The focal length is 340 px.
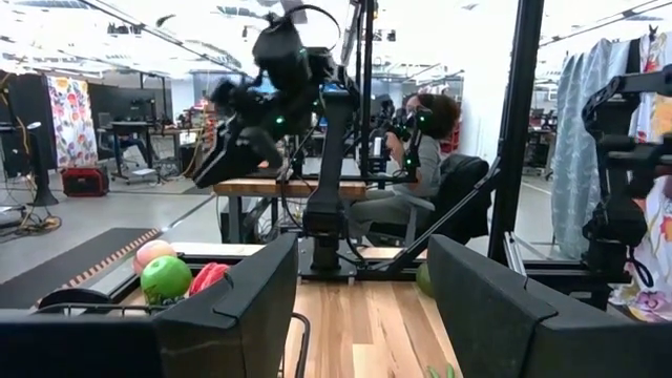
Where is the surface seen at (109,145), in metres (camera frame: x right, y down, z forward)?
(-3.490, -0.709, 5.151)

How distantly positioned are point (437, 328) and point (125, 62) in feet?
19.206

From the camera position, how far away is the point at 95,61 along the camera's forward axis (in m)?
4.870

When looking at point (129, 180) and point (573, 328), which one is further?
point (129, 180)

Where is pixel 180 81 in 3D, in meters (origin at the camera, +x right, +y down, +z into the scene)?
(-2.417, -1.689, 5.169)

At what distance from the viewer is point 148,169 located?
5.335 metres

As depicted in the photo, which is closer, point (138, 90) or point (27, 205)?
point (27, 205)

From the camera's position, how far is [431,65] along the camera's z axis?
4822 millimetres

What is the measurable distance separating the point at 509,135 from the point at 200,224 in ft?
11.506

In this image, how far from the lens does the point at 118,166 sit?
5117 mm

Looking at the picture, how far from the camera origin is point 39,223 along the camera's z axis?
11.118 ft

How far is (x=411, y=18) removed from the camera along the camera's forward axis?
4628 mm

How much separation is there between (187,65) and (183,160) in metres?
1.454

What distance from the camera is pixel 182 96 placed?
17.128 feet

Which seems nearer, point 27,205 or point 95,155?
point 27,205

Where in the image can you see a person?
(426,158)

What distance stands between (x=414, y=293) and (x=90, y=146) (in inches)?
226.46

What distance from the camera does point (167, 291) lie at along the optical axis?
577mm
